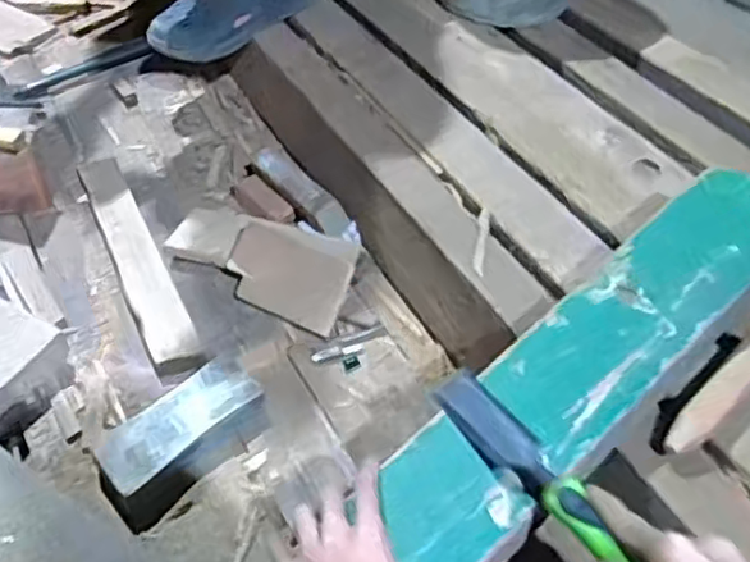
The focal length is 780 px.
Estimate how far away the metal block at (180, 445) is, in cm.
78.0
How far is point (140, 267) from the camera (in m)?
0.963
